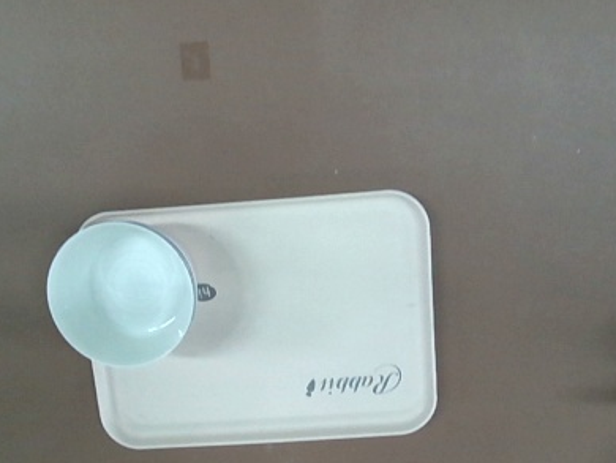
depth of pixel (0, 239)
0.542m
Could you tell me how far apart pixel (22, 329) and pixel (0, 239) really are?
0.085m
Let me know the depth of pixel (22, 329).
0.554m
